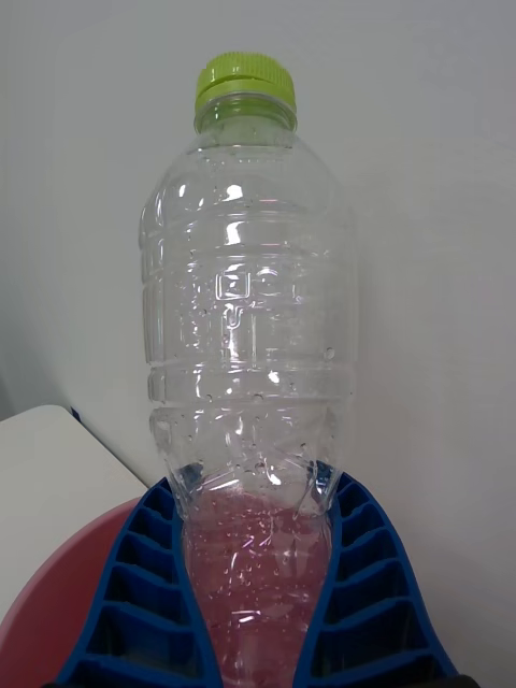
viewer distance to point (471, 283) (inches) = 7
viewer distance to point (28, 133) (inches) = 18
range point (129, 402) to point (482, 137) (inches) = 17
depth of point (122, 361) (inches) = 19
point (129, 402) observed depth (inches) = 20
straight-line distance point (28, 133) to point (456, 317) (inches) = 19
